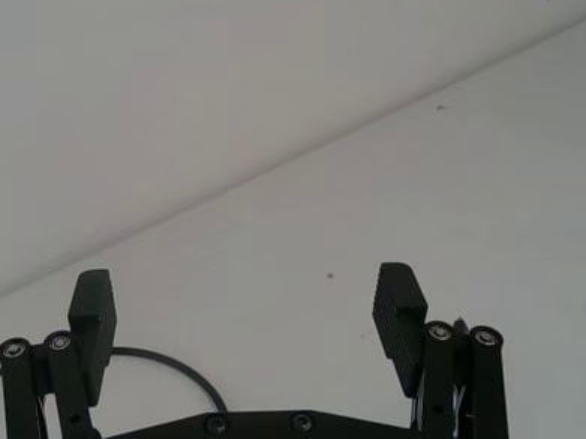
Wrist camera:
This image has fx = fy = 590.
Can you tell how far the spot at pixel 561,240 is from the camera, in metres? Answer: around 0.451 m
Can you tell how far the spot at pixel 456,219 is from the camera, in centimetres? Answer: around 49.1 cm
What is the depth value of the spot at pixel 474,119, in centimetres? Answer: around 64.5 cm
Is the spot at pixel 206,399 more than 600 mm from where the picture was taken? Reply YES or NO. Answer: NO
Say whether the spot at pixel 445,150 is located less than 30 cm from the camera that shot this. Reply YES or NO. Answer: NO
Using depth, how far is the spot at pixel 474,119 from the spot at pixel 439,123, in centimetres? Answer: around 3.5 cm
